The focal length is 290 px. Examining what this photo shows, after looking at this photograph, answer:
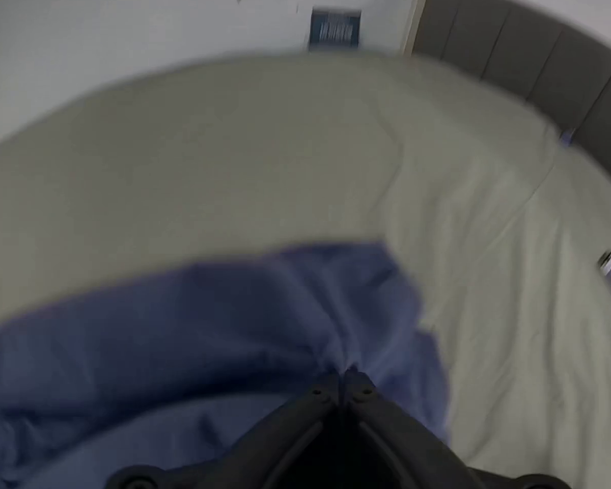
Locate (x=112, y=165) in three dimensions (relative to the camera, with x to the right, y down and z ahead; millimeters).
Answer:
(-225, -91, 283)

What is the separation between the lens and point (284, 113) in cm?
36.2

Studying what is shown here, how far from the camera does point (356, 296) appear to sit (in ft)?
0.62

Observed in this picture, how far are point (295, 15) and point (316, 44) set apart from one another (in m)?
0.12

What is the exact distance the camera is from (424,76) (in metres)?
0.52

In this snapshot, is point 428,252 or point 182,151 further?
point 182,151

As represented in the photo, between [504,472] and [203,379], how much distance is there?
0.21 metres

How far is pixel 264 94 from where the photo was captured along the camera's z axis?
0.40 metres

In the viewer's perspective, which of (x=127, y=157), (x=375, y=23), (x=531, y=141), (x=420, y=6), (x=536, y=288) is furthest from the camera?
(x=375, y=23)

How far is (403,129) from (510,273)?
237 mm

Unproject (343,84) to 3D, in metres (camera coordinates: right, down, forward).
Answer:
(0.057, -0.274, 0.444)

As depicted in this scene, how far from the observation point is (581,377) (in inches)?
6.09

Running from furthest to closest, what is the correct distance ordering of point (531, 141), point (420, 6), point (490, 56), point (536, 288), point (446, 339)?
point (420, 6)
point (490, 56)
point (531, 141)
point (536, 288)
point (446, 339)

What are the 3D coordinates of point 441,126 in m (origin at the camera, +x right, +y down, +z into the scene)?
(0.197, -0.180, 0.376)

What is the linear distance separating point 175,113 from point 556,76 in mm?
770

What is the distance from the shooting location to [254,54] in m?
0.55

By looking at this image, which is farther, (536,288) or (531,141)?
(531,141)

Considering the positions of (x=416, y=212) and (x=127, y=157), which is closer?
(x=416, y=212)

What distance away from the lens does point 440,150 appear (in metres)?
0.33

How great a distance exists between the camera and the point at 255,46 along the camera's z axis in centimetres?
70.7

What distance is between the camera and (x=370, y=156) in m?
0.31

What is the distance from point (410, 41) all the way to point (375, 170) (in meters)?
0.83
